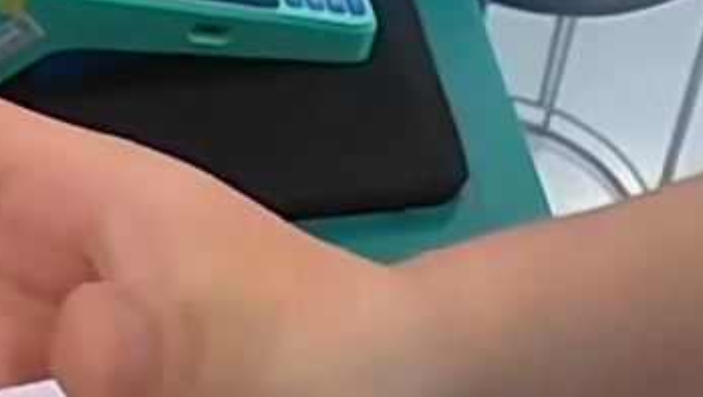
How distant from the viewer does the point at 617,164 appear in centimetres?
158.3

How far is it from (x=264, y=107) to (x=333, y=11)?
0.044 m

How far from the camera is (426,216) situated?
44.6 centimetres

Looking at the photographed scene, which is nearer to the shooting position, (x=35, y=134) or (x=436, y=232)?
(x=35, y=134)

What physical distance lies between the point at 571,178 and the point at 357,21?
1.288m

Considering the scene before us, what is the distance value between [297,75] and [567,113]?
1.185 metres

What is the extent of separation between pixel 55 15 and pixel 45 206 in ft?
0.735

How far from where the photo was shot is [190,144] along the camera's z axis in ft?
1.455

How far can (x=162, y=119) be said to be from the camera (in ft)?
1.469

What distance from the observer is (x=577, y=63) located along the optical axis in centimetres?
147.0

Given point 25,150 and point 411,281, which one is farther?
point 411,281

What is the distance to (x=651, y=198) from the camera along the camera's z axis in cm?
32.8

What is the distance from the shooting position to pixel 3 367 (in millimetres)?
226

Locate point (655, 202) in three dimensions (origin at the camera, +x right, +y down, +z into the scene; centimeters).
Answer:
(7.5, 0.1, 32.8)

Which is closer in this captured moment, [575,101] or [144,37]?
[144,37]

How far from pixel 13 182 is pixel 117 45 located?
233mm

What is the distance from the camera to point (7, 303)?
22.4cm

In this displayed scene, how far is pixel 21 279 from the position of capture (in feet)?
0.725

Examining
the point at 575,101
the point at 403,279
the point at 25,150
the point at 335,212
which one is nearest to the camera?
the point at 25,150

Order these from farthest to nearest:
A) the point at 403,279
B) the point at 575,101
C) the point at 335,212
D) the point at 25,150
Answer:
the point at 575,101
the point at 335,212
the point at 403,279
the point at 25,150

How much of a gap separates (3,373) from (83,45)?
0.750ft

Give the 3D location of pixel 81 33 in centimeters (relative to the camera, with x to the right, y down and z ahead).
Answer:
(-9.4, -5.7, 43.3)

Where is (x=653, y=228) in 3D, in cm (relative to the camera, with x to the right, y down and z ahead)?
(7.1, 0.7, 31.4)
